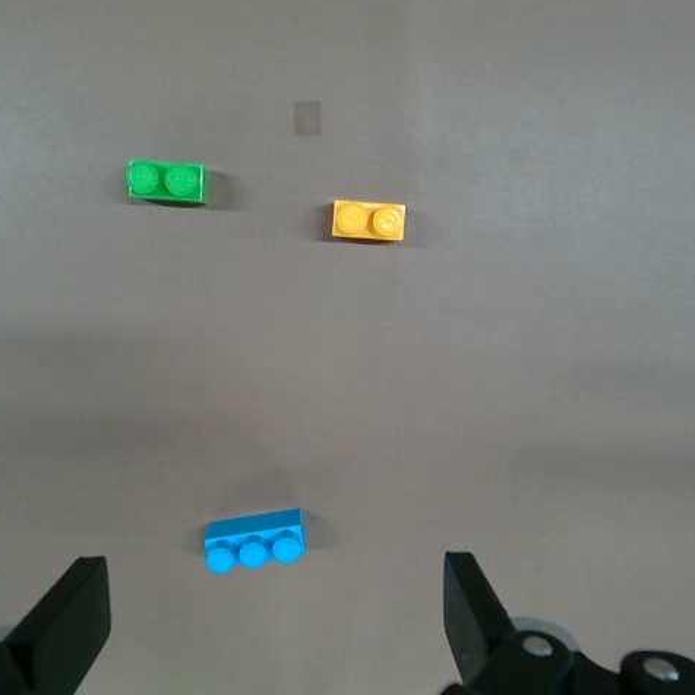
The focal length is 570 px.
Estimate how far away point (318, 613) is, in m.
0.60
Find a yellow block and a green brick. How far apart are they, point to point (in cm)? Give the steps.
Yellow block: pixel (357, 220), depth ≈ 49.1 cm
Green brick: pixel (158, 182), depth ≈ 47.7 cm
Gap across the image ≈ 17.1 cm
Depth gap = 49.1 − 47.7 = 1.4 cm
Straight-line distance = √(gap across the image² + depth gap²) = √(17.1² + 1.4²) = 17.2 cm
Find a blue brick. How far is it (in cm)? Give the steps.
Pixel: (253, 540)
Edge pixels: (206, 549), (302, 534)
Span in pixels = √((302 − 206)² + (549 − 534)²) = 97 px
True span ≈ 9.4 cm
Depth = focal length × true span / span in pixels = 570 × 9.4 / 97 = 55.2 cm
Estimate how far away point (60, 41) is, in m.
0.50
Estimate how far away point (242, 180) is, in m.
0.52
